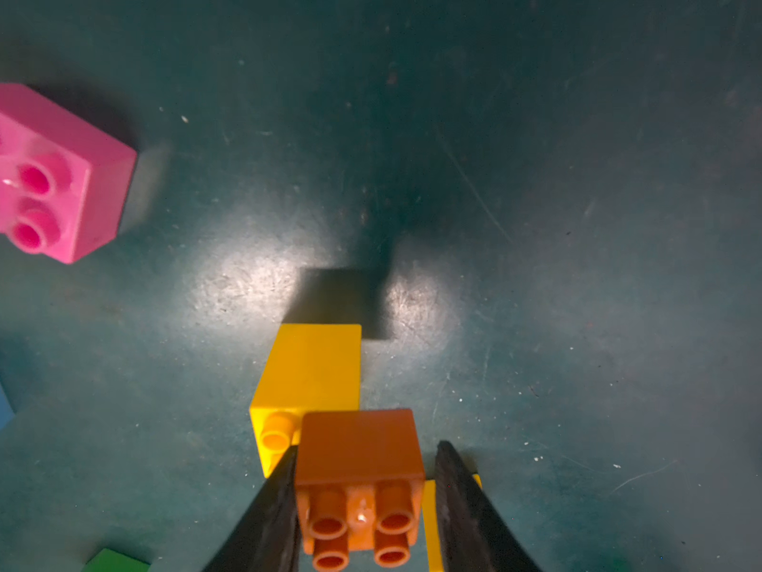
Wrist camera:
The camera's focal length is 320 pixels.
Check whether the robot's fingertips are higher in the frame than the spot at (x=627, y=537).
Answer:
yes
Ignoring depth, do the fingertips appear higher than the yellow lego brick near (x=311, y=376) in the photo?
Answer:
no
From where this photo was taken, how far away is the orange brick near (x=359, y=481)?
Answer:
75 mm
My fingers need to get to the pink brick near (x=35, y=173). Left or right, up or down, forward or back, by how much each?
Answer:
83 mm to the left / 74 mm up / 20 mm forward
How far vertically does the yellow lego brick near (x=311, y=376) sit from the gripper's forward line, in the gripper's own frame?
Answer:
16 mm up
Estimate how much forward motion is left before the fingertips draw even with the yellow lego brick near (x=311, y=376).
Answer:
17 mm
